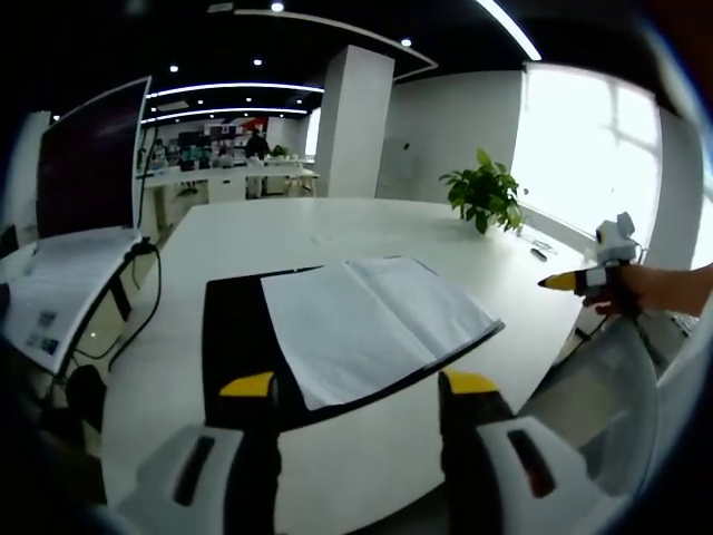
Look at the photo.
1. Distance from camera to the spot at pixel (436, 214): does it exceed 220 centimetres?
no
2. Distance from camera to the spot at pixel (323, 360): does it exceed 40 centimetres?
no
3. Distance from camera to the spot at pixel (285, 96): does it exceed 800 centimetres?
no
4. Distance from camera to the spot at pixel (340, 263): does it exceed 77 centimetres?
no
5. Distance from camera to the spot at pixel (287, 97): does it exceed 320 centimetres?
yes
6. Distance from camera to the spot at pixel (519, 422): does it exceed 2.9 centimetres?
yes
